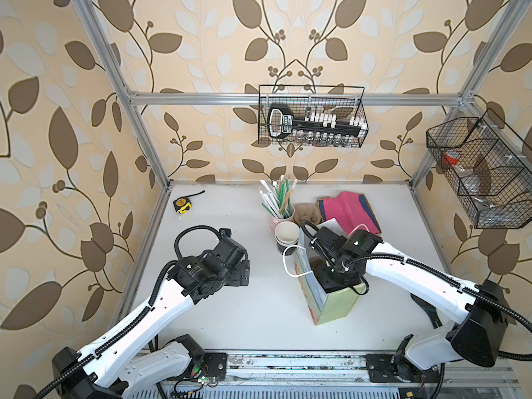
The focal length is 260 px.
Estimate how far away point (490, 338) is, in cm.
40.9
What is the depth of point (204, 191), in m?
1.20
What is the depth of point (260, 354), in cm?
78.8
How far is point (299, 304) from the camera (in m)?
0.87
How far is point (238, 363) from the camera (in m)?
0.77
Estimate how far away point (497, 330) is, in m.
0.45
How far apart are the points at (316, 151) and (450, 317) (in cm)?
80.9
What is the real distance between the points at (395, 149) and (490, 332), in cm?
86.3
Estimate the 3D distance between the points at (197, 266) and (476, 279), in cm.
90.5
